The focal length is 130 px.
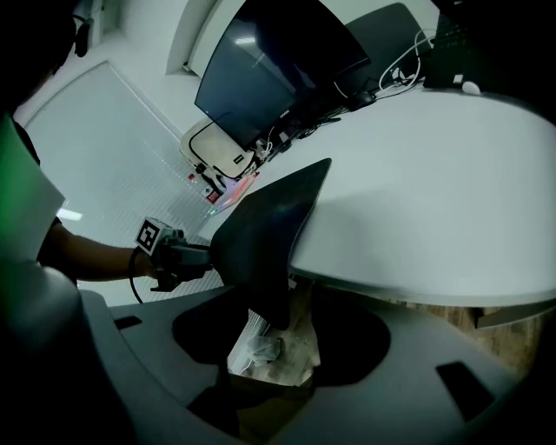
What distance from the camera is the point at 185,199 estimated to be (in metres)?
0.639

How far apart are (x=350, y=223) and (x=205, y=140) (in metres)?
0.687

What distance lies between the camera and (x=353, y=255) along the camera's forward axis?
3.44 inches

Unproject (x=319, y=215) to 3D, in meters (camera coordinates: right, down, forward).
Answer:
(0.044, -0.006, 0.140)

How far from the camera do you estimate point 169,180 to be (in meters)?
0.586

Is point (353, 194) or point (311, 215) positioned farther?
point (311, 215)

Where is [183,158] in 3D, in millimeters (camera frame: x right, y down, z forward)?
(-569, -372, 637)

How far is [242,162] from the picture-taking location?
596 millimetres

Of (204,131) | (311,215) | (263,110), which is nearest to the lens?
(311,215)

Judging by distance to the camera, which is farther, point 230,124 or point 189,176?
point 189,176

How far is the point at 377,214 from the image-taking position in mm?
91

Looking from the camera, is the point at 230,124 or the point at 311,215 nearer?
the point at 311,215

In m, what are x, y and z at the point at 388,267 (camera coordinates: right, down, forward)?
(0.068, 0.029, 0.065)

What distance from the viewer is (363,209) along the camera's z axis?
10.3cm

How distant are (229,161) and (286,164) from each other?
0.362 metres

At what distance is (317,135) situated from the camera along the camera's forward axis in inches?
12.80

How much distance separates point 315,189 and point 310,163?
0.096 metres

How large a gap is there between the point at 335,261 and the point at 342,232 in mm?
26

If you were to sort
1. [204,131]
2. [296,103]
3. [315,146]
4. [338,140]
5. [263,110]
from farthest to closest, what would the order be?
[204,131], [263,110], [296,103], [315,146], [338,140]

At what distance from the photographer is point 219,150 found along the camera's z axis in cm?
54.1

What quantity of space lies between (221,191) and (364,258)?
73.7 centimetres

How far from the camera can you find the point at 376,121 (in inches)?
6.65

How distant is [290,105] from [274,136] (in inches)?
8.97
